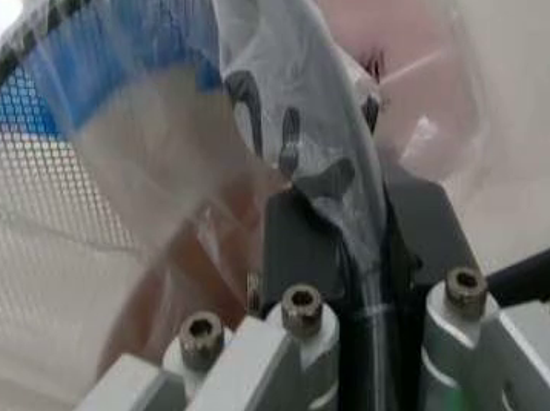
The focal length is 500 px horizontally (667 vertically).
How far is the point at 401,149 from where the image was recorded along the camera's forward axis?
1.282ft

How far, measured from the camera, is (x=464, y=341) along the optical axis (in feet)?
0.29

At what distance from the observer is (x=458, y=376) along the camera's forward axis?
0.303ft

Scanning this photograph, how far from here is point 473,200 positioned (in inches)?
18.89

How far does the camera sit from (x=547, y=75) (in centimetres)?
40.9

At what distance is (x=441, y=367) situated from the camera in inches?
3.69

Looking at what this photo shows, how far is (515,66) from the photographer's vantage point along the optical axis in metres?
0.41

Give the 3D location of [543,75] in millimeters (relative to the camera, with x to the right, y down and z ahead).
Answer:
(226, -82, 410)

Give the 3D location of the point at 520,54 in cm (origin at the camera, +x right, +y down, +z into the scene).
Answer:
(20.3, -9.4, 40.4)

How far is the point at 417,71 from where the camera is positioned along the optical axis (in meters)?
0.36

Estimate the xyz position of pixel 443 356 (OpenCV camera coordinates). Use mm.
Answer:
(31, 21, 93)

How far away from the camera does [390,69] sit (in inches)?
14.35
